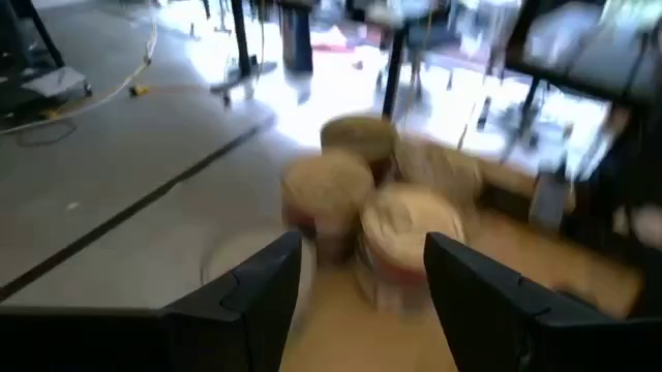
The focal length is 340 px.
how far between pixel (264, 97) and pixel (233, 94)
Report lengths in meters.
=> Just about 0.24m.
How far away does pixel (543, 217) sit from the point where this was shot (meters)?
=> Roughly 0.57m.
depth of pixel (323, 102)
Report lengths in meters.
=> It's 2.56m away.
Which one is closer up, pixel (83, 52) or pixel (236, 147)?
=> I'd say pixel (236, 147).
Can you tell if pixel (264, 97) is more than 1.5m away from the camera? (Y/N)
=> Y
